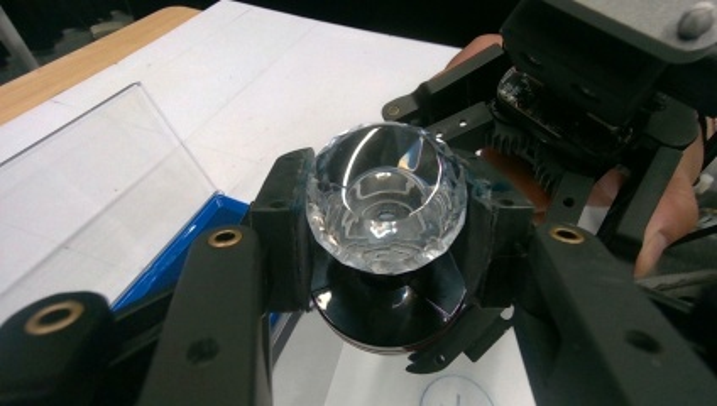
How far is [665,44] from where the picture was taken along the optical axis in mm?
72

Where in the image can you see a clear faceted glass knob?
[384, 198]

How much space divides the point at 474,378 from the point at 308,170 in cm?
15.9

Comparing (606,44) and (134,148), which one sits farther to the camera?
(134,148)

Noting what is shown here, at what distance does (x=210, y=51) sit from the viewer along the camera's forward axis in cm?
41.8

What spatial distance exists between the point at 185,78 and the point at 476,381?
377 millimetres

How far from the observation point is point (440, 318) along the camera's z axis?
0.100 m

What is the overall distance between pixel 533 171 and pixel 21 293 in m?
0.283

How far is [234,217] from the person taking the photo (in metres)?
0.240

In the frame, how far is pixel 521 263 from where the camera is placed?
0.081 meters

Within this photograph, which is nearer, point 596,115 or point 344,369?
point 596,115

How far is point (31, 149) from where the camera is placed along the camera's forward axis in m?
0.163

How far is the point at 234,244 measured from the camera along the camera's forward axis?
2.91 inches

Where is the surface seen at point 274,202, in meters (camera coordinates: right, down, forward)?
(-0.019, 0.000, 0.082)

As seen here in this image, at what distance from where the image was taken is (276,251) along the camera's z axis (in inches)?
3.22

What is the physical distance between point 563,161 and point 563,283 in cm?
8.0

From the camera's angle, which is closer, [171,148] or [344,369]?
[344,369]

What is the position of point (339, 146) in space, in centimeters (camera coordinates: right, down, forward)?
(-0.5, -1.5, 10.0)
